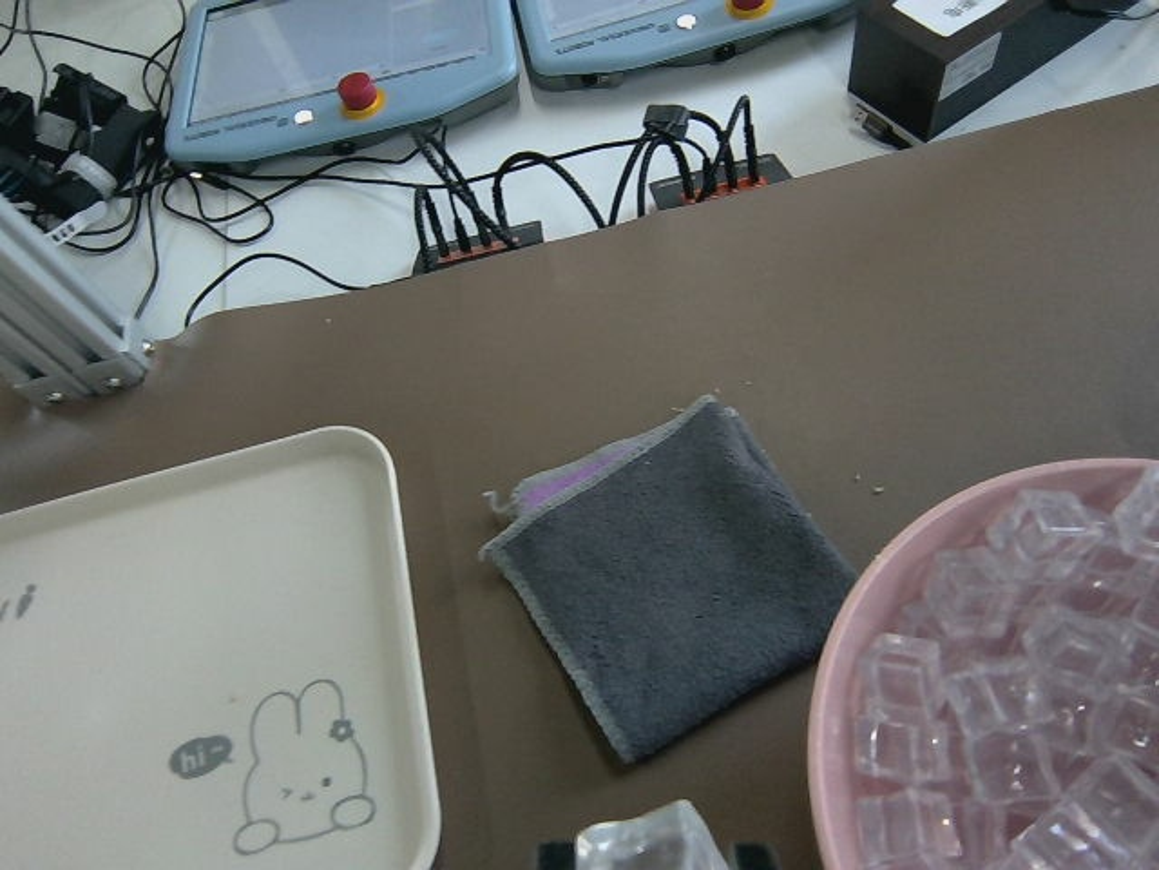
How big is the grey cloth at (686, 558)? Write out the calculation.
Real size ~ 12.0 cm
Edges: (553, 648), (788, 490)
Apparent size = sqrt((788 - 553)**2 + (648 - 490)**2) = 283 px
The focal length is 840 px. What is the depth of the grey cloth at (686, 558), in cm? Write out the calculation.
Depth = focal length * real size / apparent size = 840 * 12.0 / 283 = 35.6 cm
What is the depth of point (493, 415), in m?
0.42
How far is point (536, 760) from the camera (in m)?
0.34
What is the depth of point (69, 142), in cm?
69.8
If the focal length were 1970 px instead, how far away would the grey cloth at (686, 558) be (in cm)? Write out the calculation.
Depth = focal length * real size / apparent size = 1970 * 12.0 / 283 = 83.5 cm
